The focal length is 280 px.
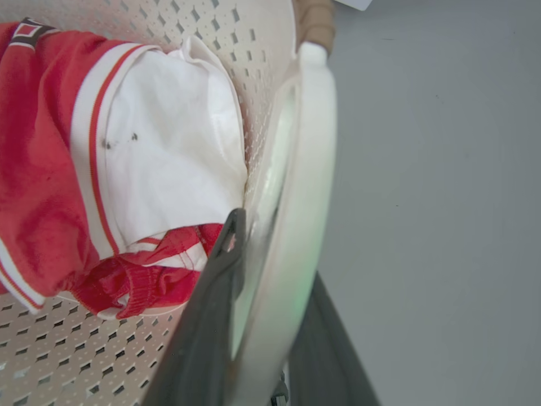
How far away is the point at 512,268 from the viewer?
42.2cm

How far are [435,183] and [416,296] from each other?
0.169 meters

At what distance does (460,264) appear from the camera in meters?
0.423

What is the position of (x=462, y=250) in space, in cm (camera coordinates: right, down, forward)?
(28.5, 7.0, 42.6)

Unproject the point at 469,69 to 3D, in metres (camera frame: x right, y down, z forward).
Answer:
(0.307, -0.206, 0.435)

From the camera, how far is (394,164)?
1.373 feet

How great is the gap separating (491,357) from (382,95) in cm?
41.0

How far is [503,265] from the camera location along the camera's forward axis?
1.390 ft

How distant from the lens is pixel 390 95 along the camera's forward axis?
421 mm

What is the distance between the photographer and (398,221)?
0.418 metres

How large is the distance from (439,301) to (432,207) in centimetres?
13.5

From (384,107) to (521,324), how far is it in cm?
38.0

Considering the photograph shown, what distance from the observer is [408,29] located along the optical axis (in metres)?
0.429

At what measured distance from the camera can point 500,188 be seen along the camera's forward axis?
431 millimetres

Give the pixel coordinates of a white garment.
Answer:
[165,141]
